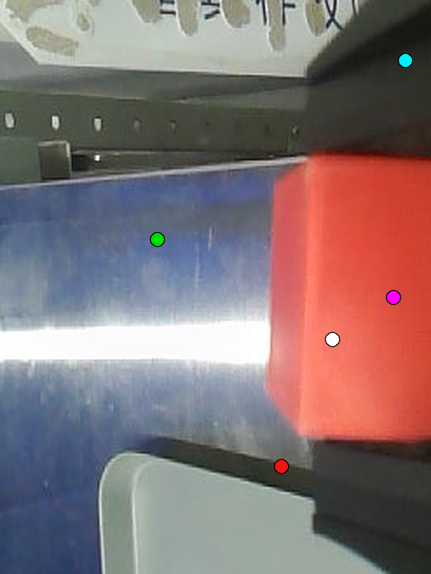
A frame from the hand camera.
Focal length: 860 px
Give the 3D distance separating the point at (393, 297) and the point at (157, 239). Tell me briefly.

About 13.3 in apart.

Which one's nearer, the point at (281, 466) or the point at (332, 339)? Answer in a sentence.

The point at (332, 339) is nearer the lens.

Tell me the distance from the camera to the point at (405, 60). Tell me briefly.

3.8 in from the camera.

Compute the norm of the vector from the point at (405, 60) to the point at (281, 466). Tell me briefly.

12.3 in or so.

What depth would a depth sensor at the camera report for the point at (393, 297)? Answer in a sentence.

Its depth is about 4.0 in.

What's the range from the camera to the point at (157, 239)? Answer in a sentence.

I'd say 17.1 in.

